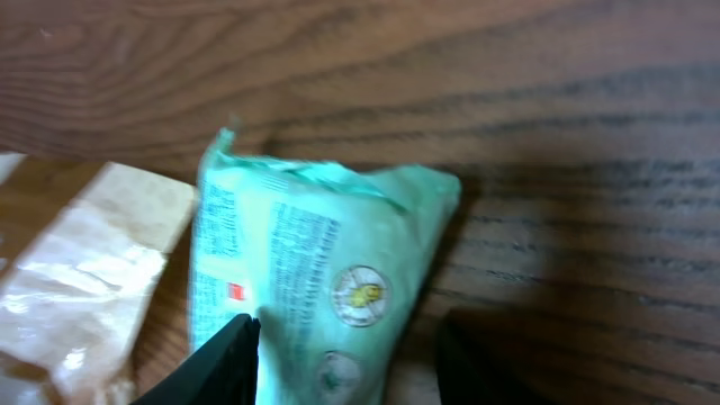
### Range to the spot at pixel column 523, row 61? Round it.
~0.09 meters.

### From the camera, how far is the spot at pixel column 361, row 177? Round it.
~0.08 meters.

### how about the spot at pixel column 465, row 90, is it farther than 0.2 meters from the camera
No.

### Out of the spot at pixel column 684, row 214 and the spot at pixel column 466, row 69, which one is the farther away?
The spot at pixel column 466, row 69.

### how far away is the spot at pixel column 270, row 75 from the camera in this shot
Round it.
~0.14 meters.

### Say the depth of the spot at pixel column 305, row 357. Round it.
~0.08 meters.

